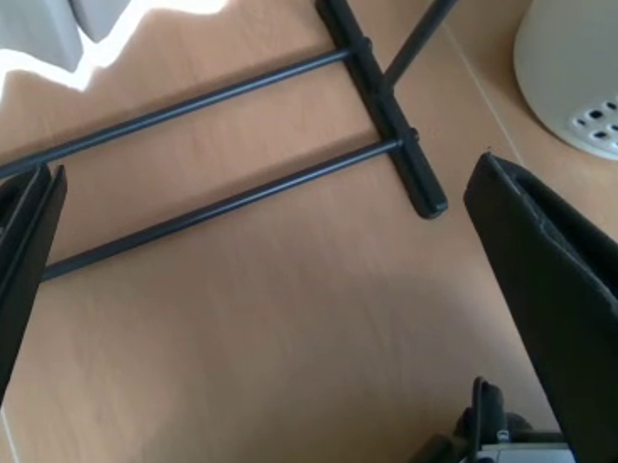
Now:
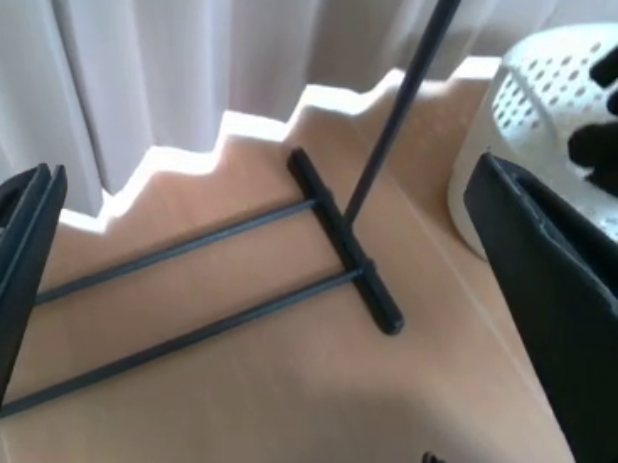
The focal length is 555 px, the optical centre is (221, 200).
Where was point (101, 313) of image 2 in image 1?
[86, 187]
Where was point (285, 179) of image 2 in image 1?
[312, 22]
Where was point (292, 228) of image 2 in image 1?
[318, 84]
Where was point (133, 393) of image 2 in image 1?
[125, 279]
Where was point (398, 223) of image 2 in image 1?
[448, 82]
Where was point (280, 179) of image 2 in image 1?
[306, 22]
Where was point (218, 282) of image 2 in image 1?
[225, 150]
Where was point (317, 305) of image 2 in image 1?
[344, 181]
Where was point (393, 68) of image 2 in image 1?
out of view
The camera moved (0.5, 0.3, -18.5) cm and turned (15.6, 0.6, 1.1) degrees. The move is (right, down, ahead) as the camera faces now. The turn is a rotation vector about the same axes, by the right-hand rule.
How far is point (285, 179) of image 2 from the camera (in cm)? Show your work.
In image 1: (312, 22)
Lens distortion: small
With the camera's turn undone = (312, 22) rotated by (-15.6, -0.6, -1.1) degrees = (300, 177)
Parallax in x = 300 - 285 = 15 px
Pixels from centre = 300 - 221 = 79 px
Depth = (focal length × move right - pixels from centre × move ahead) / parallax = (555 × 0.5 - 79 × (-18.5)) / 15 = (277.5 - (-1461.5)) / 15 = 1739 / 15 = 115.9 cm
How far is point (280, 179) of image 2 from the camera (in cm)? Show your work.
In image 1: (306, 22)
Lens distortion: small
With the camera's turn undone = (306, 22) rotated by (-15.6, -0.6, -1.1) degrees = (294, 178)
Parallax in x = 294 - 280 = 14 px
Pixels from centre = 294 - 221 = 73 px
Depth = (focal length × move right - pixels from centre × move ahead) / parallax = (555 × 0.5 - 73 × (-18.5)) / 14 = (277.5 - (-1350.5)) / 14 = 1628 / 14 = 116.3 cm
